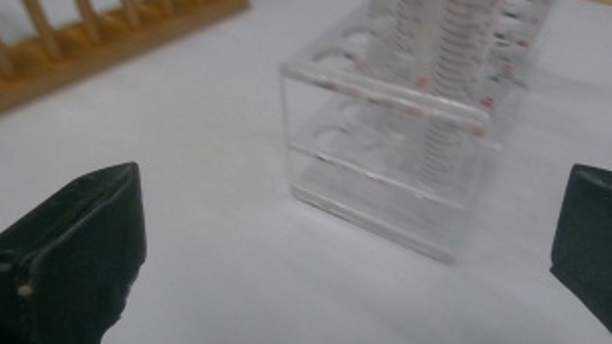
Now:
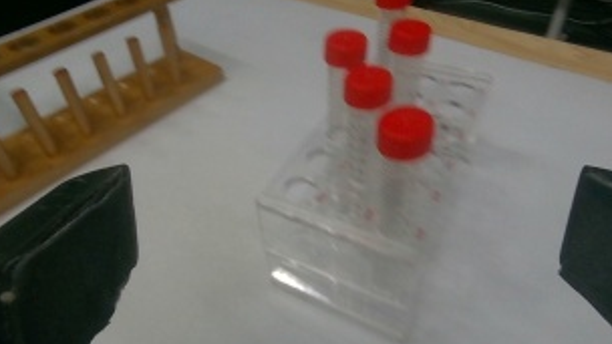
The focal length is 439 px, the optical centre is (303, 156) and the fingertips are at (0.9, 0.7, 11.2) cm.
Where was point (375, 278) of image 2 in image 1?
[422, 170]
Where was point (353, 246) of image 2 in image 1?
[398, 113]
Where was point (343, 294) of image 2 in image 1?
[378, 198]
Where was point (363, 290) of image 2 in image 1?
[404, 186]
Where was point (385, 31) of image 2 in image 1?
out of view
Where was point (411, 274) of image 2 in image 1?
[477, 149]
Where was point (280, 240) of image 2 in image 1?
[306, 124]
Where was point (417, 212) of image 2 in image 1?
[482, 79]
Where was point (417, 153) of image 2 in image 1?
out of view
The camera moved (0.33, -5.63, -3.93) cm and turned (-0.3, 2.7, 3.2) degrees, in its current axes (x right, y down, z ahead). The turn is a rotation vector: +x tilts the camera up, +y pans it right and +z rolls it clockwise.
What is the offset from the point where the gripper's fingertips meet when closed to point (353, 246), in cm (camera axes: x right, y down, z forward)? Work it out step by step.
Same point in image 1: (398, 113)
Lens distortion: small
With the camera's turn undone = (398, 113) rotated by (0.3, -2.7, -3.2) degrees = (374, 106)
Parallax in y = 106 - 246 = -140 px
Pixels from centre = 106 - 156 = -50 px
Depth = (focal length * move down - pixels from centre * move ahead) / parallax = (439 * (-5.63) - (-50) * (-3.93)) / (-140) = (-2471.57 - 196.5) / (-140) = -2668.07 / (-140) = 19.1 cm
Right of the camera = (x - centre x) * depth / focal length = (353 - 303) * 19.1 / 439 = 2.2 cm
Down from the camera = (y - centre y) * depth / focal length = (246 - 156) * 19.1 / 439 = 3.9 cm
Offset = (right, down, depth) - fingertips = (2.2, 3.9, 19.1) - (0.9, 0.7, 11.2) = (1.3, 3.2, 7.9) cm
Is that point where the fingertips would close? no
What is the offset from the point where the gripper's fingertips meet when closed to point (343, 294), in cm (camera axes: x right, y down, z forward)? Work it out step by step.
Same point in image 1: (378, 198)
Lens distortion: small
With the camera's turn undone = (378, 198) rotated by (0.3, -2.7, -3.2) degrees = (359, 192)
Parallax in y = 192 - 294 = -102 px
Pixels from centre = 192 - 156 = 36 px
Depth = (focal length * move down - pixels from centre * move ahead) / parallax = (439 * (-5.63) - 36 * (-3.93)) / (-102) = (-2471.57 - (-141.48)) / (-102) = -2330.09 / (-102) = 22.8 cm
Right of the camera = (x - centre x) * depth / focal length = (343 - 303) * 22.8 / 439 = 2.1 cm
Down from the camera = (y - centre y) * depth / focal length = (294 - 156) * 22.8 / 439 = 7.2 cm
Offset = (right, down, depth) - fingertips = (2.1, 7.2, 22.8) - (0.9, 0.7, 11.2) = (1.2, 6.5, 11.6) cm
Is that point where the fingertips would close? no
